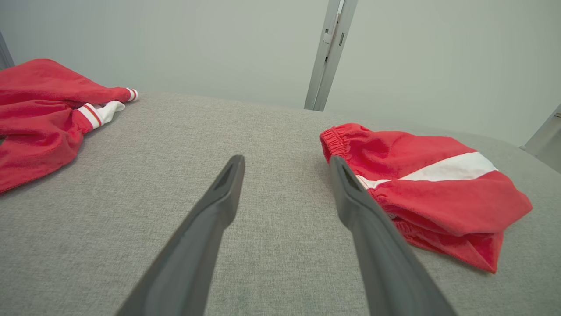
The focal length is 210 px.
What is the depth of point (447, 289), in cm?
18.4
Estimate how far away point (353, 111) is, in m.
0.790
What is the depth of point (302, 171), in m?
0.271
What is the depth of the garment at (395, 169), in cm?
20.7
